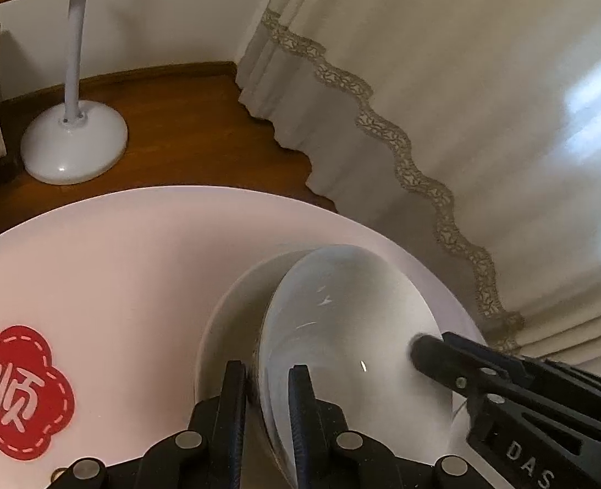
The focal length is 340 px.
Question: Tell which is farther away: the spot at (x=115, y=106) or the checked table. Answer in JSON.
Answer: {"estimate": null}

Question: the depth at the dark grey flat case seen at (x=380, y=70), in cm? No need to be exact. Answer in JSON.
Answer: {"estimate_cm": null}

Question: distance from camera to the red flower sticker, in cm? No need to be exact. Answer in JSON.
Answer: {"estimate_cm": 12}

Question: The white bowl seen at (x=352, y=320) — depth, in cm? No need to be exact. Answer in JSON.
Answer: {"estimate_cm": 16}

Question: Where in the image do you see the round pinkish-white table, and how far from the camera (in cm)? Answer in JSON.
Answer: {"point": [88, 277], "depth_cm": 17}

